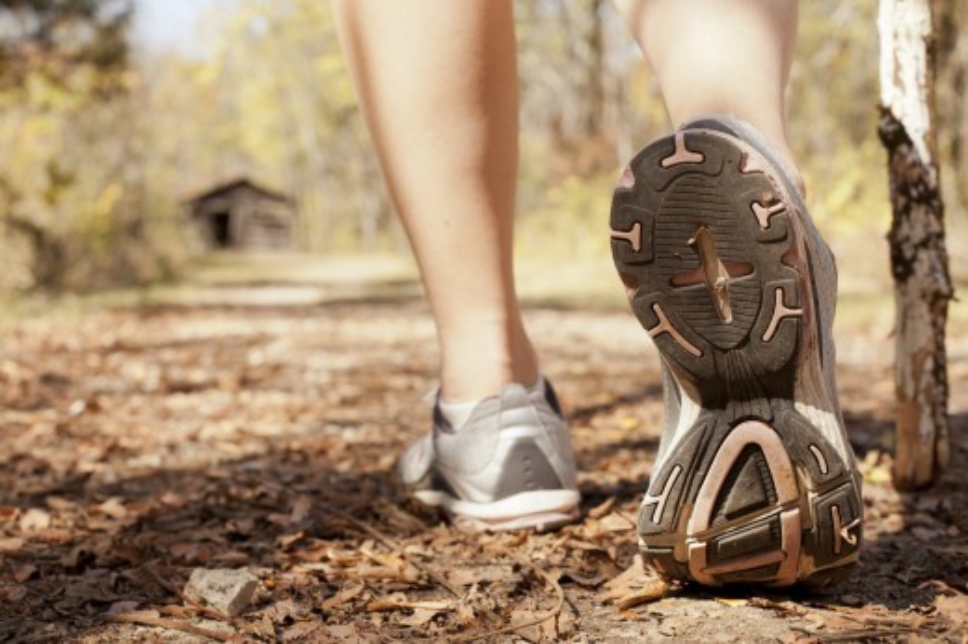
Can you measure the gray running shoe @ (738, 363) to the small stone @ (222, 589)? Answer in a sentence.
It comes to 10.3 inches.
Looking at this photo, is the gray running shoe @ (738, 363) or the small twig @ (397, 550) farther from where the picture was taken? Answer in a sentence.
The small twig is further.
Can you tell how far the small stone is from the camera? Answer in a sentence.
The small stone sits about 28.6 inches away.
